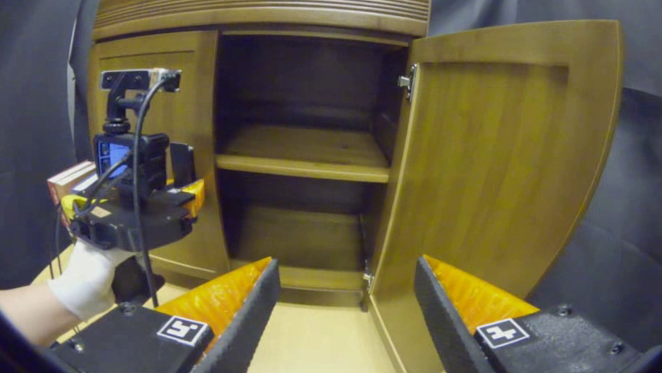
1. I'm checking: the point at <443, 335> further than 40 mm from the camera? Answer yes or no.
Yes
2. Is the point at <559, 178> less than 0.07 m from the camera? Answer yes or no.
No
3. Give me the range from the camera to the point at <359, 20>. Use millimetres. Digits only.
286
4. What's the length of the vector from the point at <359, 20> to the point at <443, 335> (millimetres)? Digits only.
367
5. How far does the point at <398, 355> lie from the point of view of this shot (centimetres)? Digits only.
35.3
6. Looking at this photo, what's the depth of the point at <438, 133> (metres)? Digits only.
0.271
